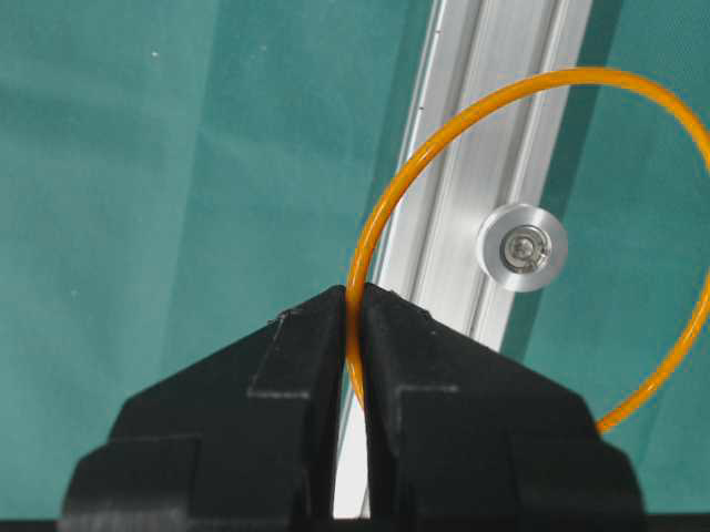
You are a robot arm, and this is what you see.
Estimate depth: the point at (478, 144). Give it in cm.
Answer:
29.9 cm, roughly.
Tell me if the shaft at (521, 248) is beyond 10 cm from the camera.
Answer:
yes
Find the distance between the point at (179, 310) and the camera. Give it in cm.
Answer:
It's 33.7 cm away.
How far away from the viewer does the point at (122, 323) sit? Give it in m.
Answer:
Looks like 0.337 m.
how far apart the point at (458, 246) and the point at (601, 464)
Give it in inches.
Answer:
9.4 in
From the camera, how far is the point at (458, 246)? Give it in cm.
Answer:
I'd estimate 30.9 cm.
